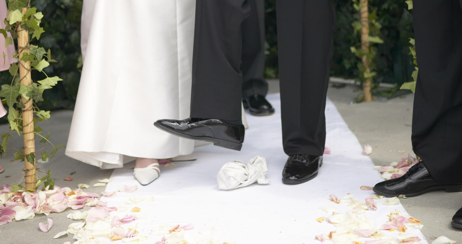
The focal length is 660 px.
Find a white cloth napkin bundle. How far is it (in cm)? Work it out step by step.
Position in the image: (242, 173)
Opposite edges: (216, 180), (267, 167)
Size in the image = √((267 − 216)² + (180 − 167)²) = 53 px
Actual size ≈ 17.1 cm
Distance = focal length × actual size ÷ size in the image = 660 × 17.1 ÷ 53 = 212.9 cm
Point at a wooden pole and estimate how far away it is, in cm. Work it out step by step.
Position in the image: (26, 109)
Opposite edges: (22, 9), (32, 190)
Size in the image = √((32 − 22)² + (190 − 9)²) = 181 px
Actual size ≈ 56.2 cm
Distance = focal length × actual size ÷ size in the image = 660 × 56.2 ÷ 181 = 204.9 cm
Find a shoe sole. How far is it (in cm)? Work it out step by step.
Position in the image: (203, 138)
Opposite edges: (154, 124), (240, 148)
Size in the image = √((240 − 154)² + (148 − 124)²) = 89 px
Actual size ≈ 28.7 cm
Distance = focal length × actual size ÷ size in the image = 660 × 28.7 ÷ 89 = 212.8 cm
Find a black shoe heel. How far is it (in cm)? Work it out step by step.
Position in the image: (228, 145)
Opposite edges: (213, 142), (241, 147)
Size in the image = √((241 − 213)² + (147 − 142)²) = 28 px
Actual size ≈ 9.2 cm
Distance = focal length × actual size ÷ size in the image = 660 × 9.2 ÷ 28 = 216.9 cm
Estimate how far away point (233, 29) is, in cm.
209.7
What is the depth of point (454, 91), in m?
1.914
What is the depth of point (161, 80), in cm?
225.5
